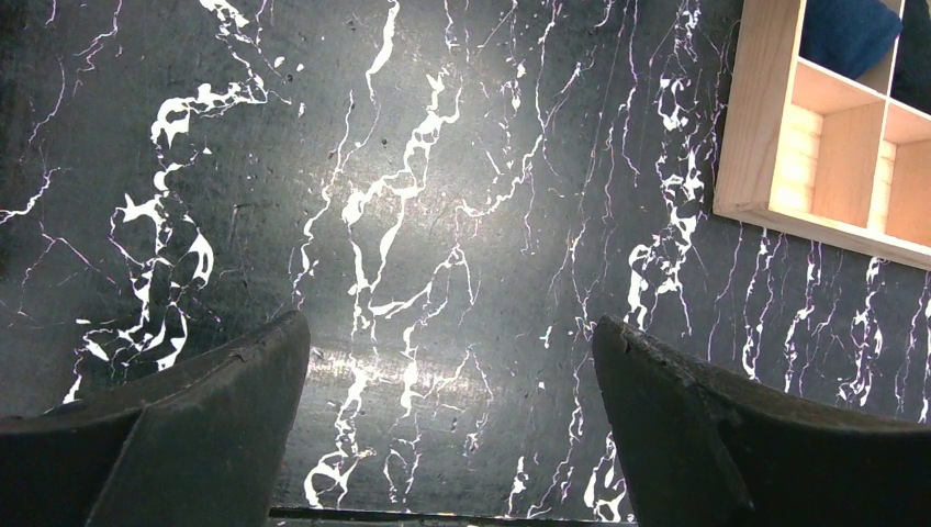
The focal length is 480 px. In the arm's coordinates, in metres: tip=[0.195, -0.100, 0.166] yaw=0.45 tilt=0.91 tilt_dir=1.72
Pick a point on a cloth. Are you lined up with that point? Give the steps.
Cloth: pixel (851, 27)
Where the gripper would land if it went straight down: (363, 290)
Gap right in the image ~ 0.366 m
Gap up in the image ~ 0.201 m
Image right, in the arm's axes = (cos(yaw), sin(yaw)) = (cos(0.45), sin(0.45)) = (0.900, 0.435)
Image up, in the arm's axes = (-sin(yaw), cos(yaw)) = (-0.435, 0.900)
Move = gap right * image right + gap up * image up = 0.366 * (0.900, 0.435) + 0.201 * (-0.435, 0.900) = (0.242, 0.340) m
Target = tip + move = (0.195, -0.100) + (0.242, 0.340) = (0.437, 0.240) m
Distance to move = sqrt(0.242**2 + 0.340**2) = 0.417 m
Lined up (within 0.02 m)? 0.417 >= 0.02, so no
